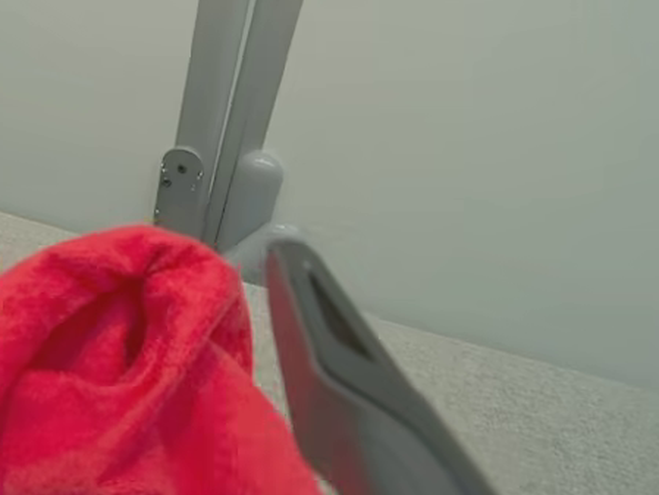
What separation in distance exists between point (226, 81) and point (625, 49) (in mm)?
265

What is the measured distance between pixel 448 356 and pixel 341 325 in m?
0.249

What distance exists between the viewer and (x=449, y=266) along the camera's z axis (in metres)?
0.669

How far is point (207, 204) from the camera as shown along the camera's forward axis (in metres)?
0.636

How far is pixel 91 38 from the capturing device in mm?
537

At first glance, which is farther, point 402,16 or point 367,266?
point 367,266

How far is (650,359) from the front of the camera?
0.716 m

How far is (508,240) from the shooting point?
65.0 centimetres

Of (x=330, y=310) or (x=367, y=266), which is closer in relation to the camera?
(x=330, y=310)

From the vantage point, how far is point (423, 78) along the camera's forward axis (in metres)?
0.564

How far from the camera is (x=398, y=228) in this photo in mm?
648

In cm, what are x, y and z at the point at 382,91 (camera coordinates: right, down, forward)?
(3.7, -11.6, 57.2)

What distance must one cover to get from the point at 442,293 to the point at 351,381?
60.9cm

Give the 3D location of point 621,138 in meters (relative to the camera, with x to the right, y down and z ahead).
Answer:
(0.197, -0.078, 0.591)

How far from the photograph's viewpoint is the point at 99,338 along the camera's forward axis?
171mm

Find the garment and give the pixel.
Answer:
[112, 416]
